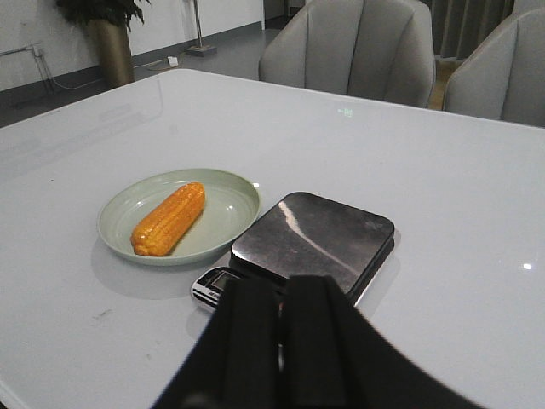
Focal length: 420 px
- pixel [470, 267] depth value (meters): 0.450
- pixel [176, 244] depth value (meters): 0.490
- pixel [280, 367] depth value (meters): 0.082
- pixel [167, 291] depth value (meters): 0.438
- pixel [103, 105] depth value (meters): 0.944
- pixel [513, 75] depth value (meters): 0.972
